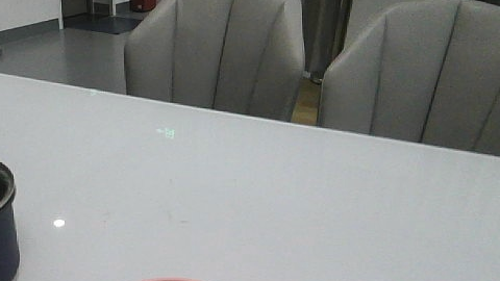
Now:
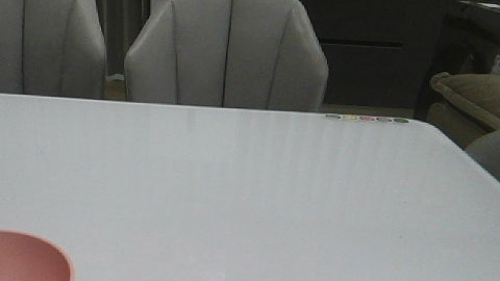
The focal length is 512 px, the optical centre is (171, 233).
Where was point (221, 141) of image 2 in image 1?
[426, 190]
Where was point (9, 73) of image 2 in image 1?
[205, 81]
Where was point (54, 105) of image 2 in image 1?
[249, 127]
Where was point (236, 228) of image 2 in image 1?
out of view
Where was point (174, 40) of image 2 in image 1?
[381, 57]
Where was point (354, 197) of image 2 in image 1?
out of view
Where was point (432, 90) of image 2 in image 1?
out of view
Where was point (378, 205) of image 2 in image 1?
out of view
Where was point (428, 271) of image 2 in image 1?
out of view
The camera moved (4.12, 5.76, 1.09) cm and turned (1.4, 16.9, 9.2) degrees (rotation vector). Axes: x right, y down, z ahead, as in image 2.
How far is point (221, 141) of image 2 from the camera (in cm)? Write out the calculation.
In image 1: (426, 190)
Lens distortion: small
Without the rotation = (426, 190) rotated by (-1.4, -16.9, -9.2) degrees = (250, 181)
Shift in y = 181 - 141 = 40 px
Pixels from centre = 181 - 233 = -52 px
Depth = (focal length * move down - pixels from centre * move ahead) / shift = (512 * 5.76 - (-52) * 1.09) / 40 = (2949.12 - (-56.68)) / 40 = 3005.8 / 40 = 75.1 cm
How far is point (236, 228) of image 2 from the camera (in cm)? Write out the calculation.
In image 1: out of view, so can't triangulate
Estimated depth: about 51.9 cm
